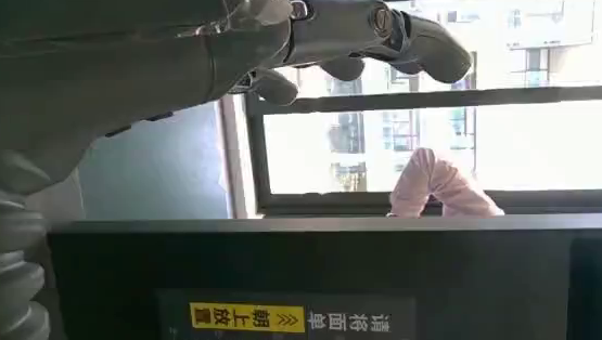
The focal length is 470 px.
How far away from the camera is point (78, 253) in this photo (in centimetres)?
38.2

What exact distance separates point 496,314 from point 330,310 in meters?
0.109

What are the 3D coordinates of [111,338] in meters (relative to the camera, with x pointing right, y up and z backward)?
(-0.147, -0.133, -0.379)

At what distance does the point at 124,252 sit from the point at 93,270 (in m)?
0.032

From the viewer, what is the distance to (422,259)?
0.291 metres

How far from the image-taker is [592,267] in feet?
0.843

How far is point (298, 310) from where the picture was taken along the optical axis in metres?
0.324

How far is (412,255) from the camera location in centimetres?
29.3

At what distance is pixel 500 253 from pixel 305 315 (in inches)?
5.45

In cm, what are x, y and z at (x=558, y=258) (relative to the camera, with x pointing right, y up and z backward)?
(15.5, -5.3, -26.3)

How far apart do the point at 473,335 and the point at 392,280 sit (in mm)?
62

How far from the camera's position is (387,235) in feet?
0.979

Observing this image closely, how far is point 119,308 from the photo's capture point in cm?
37.4

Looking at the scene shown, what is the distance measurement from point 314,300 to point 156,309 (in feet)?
0.415

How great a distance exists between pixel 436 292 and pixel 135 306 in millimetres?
229

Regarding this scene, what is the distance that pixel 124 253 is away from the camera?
369 mm

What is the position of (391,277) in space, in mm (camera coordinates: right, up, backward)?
(60, -71, -299)

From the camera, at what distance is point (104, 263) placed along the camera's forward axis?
37.5cm
